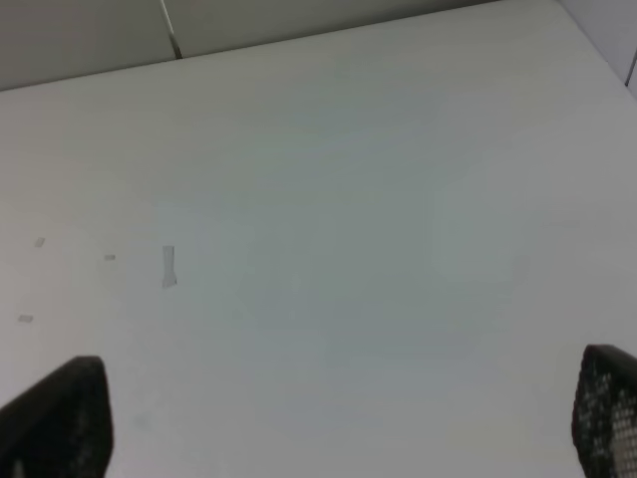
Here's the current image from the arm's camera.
- closer to camera: pixel column 219, row 187 or pixel column 332, row 446?
- Pixel column 332, row 446
- What is the distance between the camera and pixel column 465, row 255?
- 45.3 centimetres
- Pixel column 261, row 256 — depth?
- 47.0 centimetres
- Is pixel column 135, row 75 less than 30 centimetres from the camera? True or false?
- False
- For pixel column 0, row 71 and pixel column 430, row 238, whose distance to the camera is larger?
- Pixel column 0, row 71
